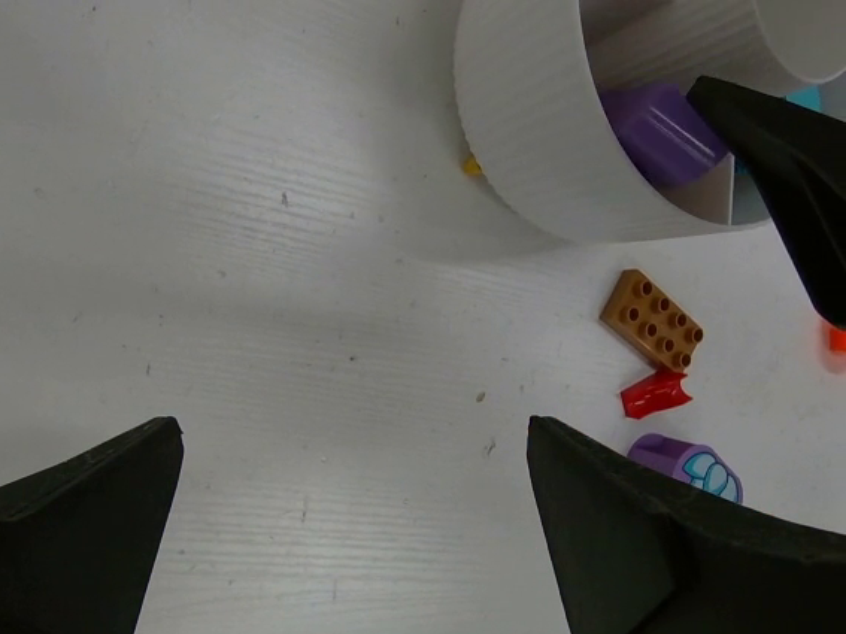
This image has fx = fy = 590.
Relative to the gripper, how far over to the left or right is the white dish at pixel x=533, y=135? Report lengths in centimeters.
6.4 centimeters right

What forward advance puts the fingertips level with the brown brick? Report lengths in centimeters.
13.8 centimeters

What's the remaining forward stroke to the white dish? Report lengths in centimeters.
11.6 centimeters

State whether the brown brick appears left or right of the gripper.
right

